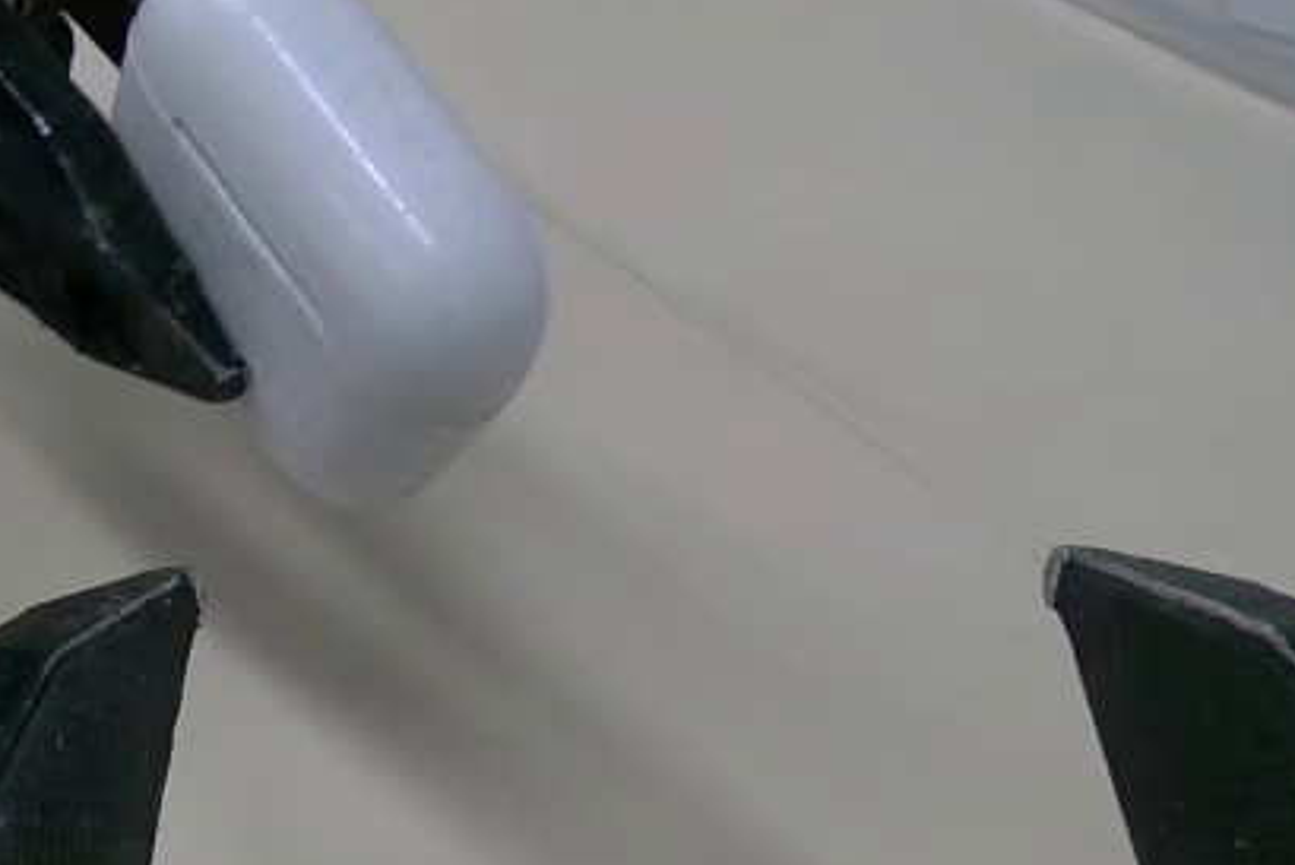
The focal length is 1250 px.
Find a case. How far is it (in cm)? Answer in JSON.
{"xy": [330, 207], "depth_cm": 11.7}
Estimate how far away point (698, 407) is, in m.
0.31
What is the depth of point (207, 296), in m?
0.13
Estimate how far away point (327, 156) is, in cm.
11.7
